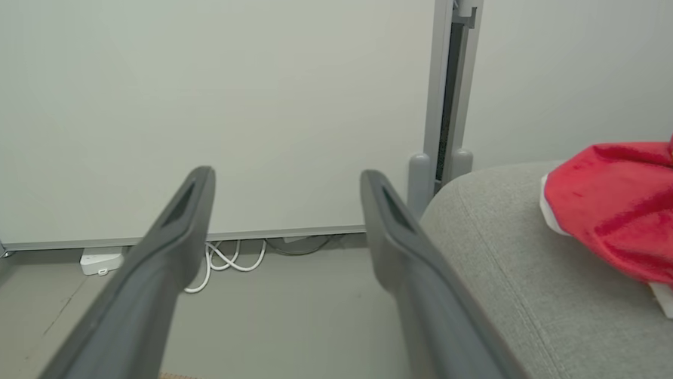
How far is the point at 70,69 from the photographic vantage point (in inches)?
22.38

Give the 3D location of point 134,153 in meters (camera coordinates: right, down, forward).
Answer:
(-0.383, -0.067, 0.661)

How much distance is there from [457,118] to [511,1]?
0.667ft

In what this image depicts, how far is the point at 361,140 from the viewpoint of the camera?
0.693 m

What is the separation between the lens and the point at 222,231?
77.1cm

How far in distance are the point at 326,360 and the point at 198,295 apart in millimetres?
289

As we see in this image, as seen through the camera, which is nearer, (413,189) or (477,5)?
(477,5)

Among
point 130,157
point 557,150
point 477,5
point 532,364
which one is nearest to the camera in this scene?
point 532,364

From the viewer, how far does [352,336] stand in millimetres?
662

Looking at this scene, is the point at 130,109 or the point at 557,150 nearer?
the point at 130,109

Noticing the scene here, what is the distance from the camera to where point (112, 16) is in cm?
53.4

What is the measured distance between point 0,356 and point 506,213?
0.840m

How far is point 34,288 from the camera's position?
2.420 ft

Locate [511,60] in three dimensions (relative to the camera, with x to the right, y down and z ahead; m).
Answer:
(0.295, -0.219, 0.646)

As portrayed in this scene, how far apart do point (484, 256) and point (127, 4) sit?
0.607 meters

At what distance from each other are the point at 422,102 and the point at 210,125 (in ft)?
1.254

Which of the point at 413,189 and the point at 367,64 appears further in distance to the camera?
the point at 413,189

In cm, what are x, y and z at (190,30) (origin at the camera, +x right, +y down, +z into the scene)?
(-23.6, -25.8, 56.0)

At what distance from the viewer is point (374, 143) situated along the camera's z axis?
69.8 centimetres

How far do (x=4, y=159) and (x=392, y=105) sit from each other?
0.754 meters

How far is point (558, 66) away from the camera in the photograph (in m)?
0.659

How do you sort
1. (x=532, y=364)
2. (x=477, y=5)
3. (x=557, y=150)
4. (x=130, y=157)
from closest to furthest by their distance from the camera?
(x=532, y=364) < (x=477, y=5) < (x=130, y=157) < (x=557, y=150)

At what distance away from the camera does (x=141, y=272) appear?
6.8 centimetres
